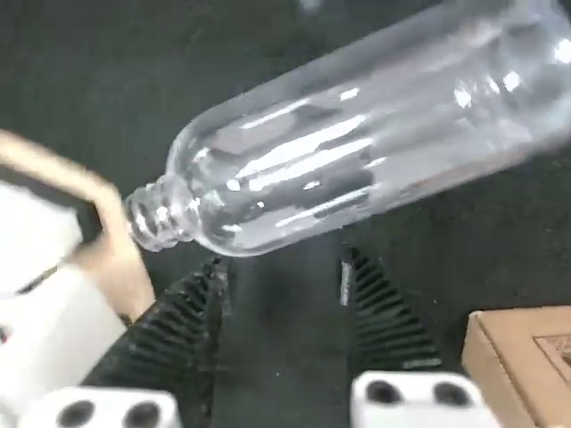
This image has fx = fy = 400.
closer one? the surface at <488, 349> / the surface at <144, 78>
The surface at <144, 78>.
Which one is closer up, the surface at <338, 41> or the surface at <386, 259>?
The surface at <338, 41>.
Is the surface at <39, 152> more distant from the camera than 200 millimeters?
No.
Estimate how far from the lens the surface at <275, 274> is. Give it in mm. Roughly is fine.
156 millimeters.
